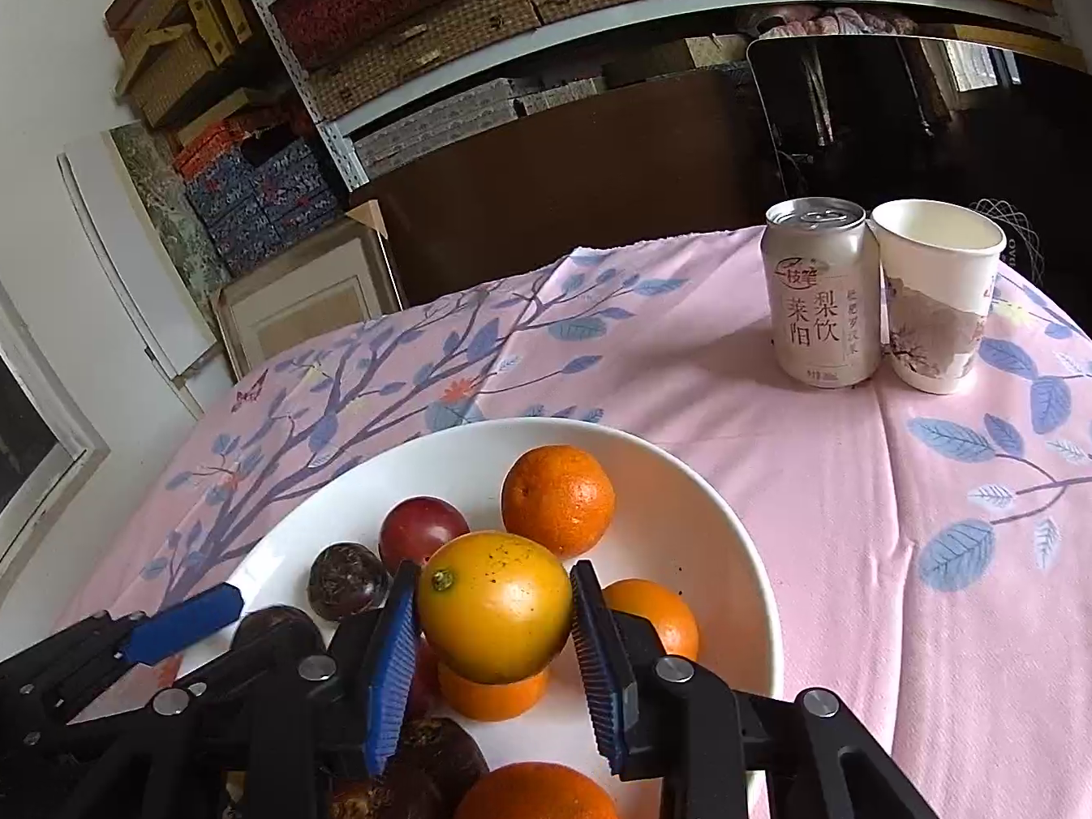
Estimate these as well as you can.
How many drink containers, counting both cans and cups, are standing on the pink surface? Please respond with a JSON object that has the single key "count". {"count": 2}
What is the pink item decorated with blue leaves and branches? It is a tablecloth.
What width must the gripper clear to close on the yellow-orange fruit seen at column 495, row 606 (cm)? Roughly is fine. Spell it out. three centimetres
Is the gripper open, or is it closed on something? The gripper is closed around a yellow-orange fruit.
